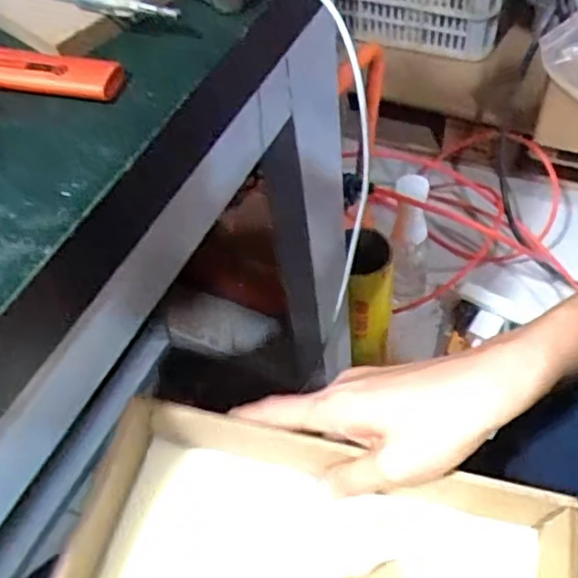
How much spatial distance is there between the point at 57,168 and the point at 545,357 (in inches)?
9.64

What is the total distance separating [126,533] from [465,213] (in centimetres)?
98.8

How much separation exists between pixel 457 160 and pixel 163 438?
0.986 metres

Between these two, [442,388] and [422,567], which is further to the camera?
[422,567]

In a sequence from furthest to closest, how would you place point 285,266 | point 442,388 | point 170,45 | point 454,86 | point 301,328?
point 454,86 > point 301,328 > point 285,266 > point 170,45 > point 442,388

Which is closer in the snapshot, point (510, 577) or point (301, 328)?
point (510, 577)

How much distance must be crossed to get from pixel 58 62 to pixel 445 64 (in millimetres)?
1084

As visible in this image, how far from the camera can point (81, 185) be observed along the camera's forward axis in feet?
0.922

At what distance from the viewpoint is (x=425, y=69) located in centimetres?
125.9

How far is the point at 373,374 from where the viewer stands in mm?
333

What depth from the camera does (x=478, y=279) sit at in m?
1.110

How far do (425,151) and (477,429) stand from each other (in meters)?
1.053

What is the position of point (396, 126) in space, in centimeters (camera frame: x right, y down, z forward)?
(21.4, -31.9, 125.7)

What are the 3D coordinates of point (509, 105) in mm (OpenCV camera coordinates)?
(376, -311, 1072)

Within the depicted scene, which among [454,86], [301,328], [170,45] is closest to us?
[170,45]

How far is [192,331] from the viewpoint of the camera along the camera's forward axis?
901 mm

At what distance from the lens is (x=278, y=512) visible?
38.2 centimetres

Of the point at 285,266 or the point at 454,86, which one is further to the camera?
the point at 454,86

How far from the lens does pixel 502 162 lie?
1.228 metres

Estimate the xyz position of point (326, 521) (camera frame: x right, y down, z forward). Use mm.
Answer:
(23, 142, 383)

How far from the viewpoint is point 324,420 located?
1.089 feet

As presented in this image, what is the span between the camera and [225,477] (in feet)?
1.250

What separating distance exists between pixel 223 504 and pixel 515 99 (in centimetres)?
91.4
